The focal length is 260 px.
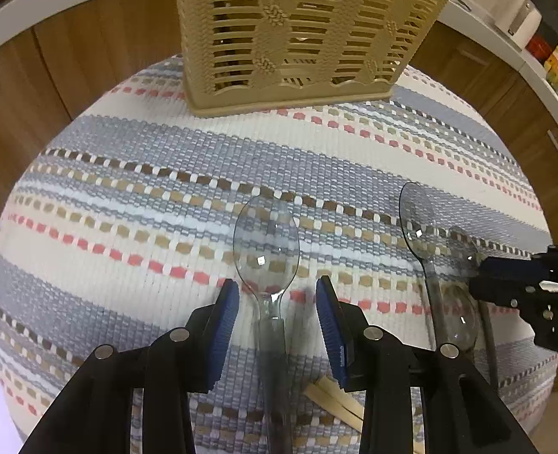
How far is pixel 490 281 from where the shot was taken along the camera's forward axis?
0.425 ft

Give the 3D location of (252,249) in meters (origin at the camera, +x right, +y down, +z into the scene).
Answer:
(-0.014, 0.012, 0.140)

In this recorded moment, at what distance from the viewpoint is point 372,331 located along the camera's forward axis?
0.08m

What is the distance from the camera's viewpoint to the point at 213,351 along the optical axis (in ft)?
0.25

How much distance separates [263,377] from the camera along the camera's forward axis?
0.11m

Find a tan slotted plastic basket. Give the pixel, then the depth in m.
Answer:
[300,22], 0.114 m

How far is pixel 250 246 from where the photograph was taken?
141 millimetres

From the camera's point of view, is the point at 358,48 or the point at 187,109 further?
the point at 187,109

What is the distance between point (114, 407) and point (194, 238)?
99 mm

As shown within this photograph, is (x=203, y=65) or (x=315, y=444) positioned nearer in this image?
(x=315, y=444)

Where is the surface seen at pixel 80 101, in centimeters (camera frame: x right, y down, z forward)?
(-29.7, -18.5, 26.9)

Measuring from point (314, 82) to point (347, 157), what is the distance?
61 millimetres

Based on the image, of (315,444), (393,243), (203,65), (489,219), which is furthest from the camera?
(489,219)

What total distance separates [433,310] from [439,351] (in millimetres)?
89

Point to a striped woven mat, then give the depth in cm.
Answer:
(119, 195), 13.8 cm

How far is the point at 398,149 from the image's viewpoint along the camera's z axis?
18.7cm

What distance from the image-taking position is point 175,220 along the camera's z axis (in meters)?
0.14

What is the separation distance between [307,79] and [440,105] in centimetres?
17.6

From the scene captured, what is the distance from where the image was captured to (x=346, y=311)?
9.4cm
